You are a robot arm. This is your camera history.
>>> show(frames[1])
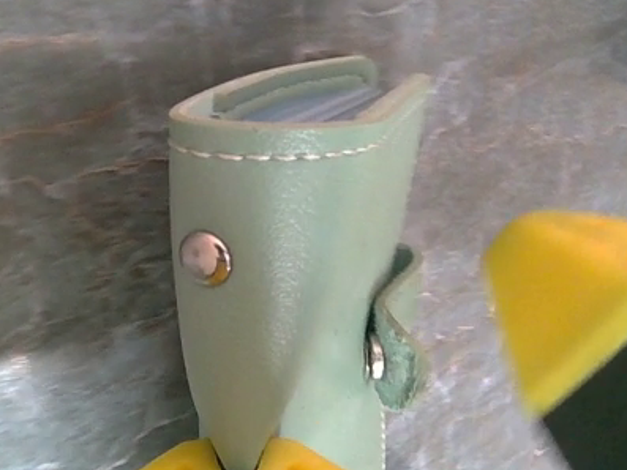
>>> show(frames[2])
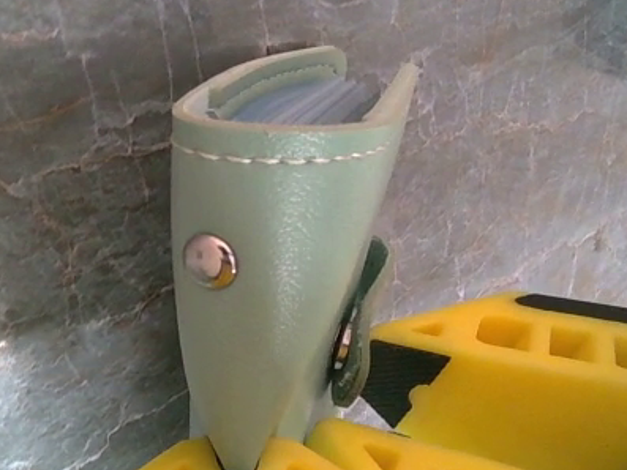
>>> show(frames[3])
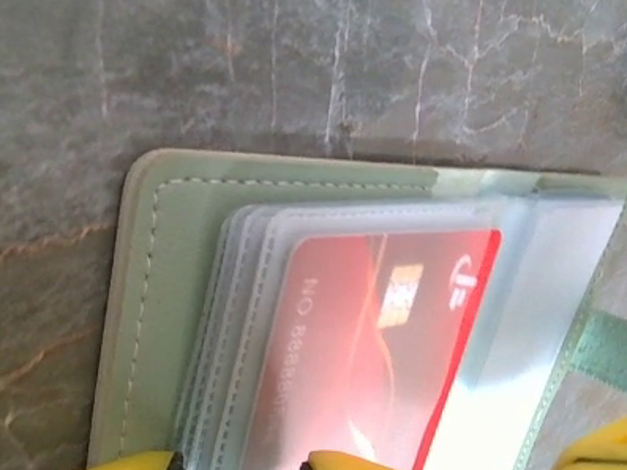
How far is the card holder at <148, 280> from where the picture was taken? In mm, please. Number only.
78
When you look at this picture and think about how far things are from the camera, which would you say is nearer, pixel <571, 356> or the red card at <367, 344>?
red card at <367, 344>
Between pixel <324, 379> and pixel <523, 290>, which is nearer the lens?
pixel <324, 379>
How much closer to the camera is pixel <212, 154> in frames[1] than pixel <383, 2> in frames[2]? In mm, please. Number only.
68
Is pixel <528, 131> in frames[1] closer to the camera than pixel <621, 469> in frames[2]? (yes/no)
no
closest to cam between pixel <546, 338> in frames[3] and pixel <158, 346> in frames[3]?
pixel <158, 346> in frames[3]
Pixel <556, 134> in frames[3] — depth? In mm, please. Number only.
151
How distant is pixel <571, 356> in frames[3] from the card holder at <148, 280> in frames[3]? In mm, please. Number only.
158
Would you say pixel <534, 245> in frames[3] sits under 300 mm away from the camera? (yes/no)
yes
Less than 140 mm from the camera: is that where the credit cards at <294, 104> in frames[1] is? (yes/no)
yes
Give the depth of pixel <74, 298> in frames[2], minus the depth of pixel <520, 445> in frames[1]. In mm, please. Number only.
-159
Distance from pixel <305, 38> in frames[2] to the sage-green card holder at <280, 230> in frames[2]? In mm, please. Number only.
64
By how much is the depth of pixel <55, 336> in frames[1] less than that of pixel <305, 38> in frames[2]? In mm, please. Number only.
23
